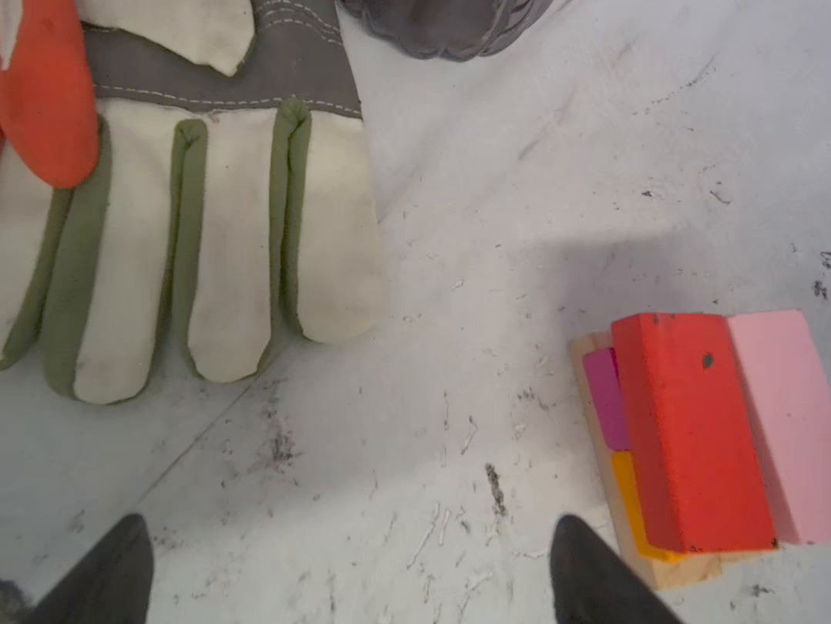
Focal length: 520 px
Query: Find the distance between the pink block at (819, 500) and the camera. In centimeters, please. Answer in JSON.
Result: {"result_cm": 14.4}
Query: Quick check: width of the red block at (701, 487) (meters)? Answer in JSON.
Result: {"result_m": 0.032}
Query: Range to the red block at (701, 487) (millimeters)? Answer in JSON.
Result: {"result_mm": 140}
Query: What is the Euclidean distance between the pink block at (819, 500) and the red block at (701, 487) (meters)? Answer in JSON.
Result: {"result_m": 0.037}
